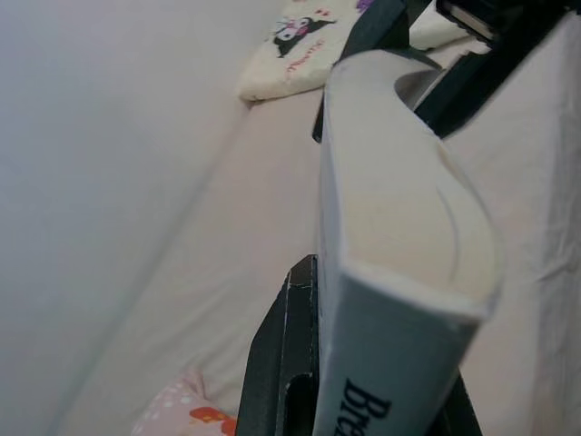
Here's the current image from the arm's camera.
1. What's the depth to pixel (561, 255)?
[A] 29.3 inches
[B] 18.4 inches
[B] 18.4 inches
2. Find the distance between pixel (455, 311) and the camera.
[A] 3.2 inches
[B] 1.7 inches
[B] 1.7 inches
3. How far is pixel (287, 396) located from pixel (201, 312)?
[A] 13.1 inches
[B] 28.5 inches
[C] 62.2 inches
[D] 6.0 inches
[B] 28.5 inches
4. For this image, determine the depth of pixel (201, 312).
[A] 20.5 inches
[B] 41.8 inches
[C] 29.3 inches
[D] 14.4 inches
[C] 29.3 inches
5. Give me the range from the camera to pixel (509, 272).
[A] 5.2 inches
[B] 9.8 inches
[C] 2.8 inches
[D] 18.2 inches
[D] 18.2 inches
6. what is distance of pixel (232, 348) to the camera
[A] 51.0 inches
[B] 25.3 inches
[B] 25.3 inches
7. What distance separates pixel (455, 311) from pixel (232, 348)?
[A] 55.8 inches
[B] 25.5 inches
[B] 25.5 inches
